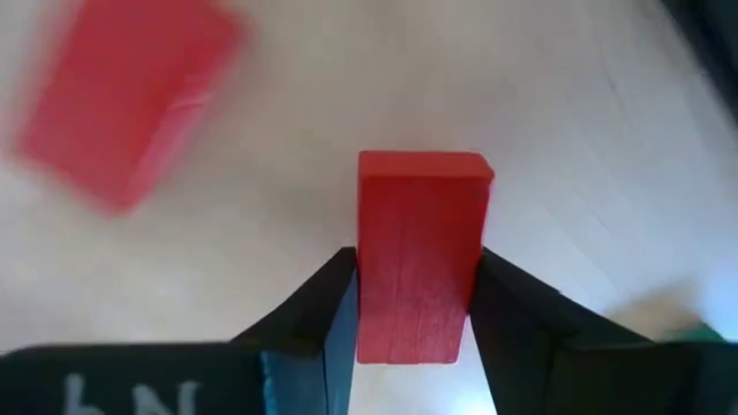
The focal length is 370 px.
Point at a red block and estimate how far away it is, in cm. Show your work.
Pixel: (420, 219)
Edges: (356, 256), (478, 259)
Size in pixels = sqrt((478 - 356)^2 + (259 - 256)^2) = 122 px
Real size: about 2.9 cm
Depth = focal length * real size / size in pixels = 370 * 2.9 / 122 = 8.8 cm
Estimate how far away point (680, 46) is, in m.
0.095
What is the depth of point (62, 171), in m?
0.091
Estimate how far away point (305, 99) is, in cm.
9.9
